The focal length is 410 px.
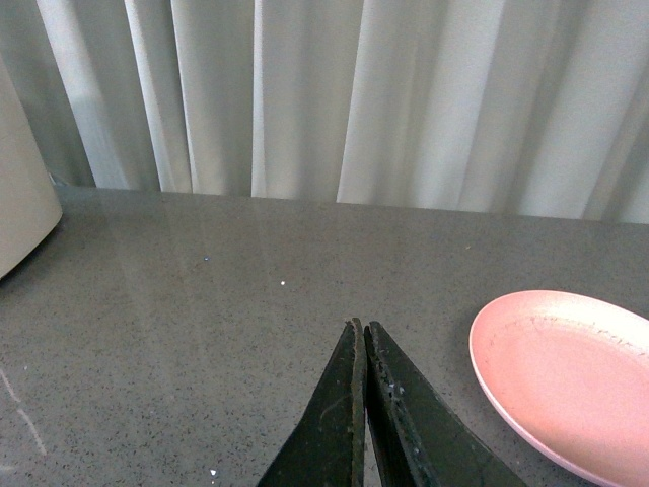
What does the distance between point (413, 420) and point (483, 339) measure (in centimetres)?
38.3

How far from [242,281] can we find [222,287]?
0.027m

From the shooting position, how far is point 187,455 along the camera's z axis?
0.323m

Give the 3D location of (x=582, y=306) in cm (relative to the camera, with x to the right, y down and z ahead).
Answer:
(29.0, 6.4, 45.0)

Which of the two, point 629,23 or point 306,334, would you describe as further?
point 629,23

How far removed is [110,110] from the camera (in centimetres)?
66.6

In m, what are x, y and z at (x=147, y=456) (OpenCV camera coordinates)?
(-0.142, 0.166, 0.322)

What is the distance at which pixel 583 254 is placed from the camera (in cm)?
58.1

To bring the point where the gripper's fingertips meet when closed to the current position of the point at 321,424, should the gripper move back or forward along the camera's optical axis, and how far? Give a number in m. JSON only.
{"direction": "back", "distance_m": 0.037}

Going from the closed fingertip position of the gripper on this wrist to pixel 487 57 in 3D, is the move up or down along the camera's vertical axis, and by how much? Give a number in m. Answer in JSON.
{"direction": "up", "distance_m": 0.284}

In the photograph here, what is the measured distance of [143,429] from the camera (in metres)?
0.342

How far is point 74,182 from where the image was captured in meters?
0.786

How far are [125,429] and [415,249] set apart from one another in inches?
16.60

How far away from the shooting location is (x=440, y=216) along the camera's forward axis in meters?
0.686

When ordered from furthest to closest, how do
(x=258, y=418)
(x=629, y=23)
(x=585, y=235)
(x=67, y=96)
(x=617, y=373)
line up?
(x=67, y=96), (x=585, y=235), (x=629, y=23), (x=617, y=373), (x=258, y=418)

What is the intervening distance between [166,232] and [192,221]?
1.85 inches

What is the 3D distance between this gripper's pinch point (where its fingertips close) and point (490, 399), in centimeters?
28.5

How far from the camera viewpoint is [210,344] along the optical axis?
16.82 inches

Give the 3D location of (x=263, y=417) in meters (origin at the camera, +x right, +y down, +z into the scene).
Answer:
(-0.053, 0.147, 0.353)

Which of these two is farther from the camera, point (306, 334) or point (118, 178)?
point (118, 178)

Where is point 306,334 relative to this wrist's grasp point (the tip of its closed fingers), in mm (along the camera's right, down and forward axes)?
(-27, 71, 339)

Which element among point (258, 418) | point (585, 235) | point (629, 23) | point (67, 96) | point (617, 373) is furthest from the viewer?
point (67, 96)

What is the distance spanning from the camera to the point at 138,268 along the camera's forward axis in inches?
21.55

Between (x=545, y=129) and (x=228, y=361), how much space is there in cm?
57.0

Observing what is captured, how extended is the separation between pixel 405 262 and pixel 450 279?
0.067 m

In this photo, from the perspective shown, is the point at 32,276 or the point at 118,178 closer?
the point at 32,276

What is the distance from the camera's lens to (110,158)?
72.1 centimetres
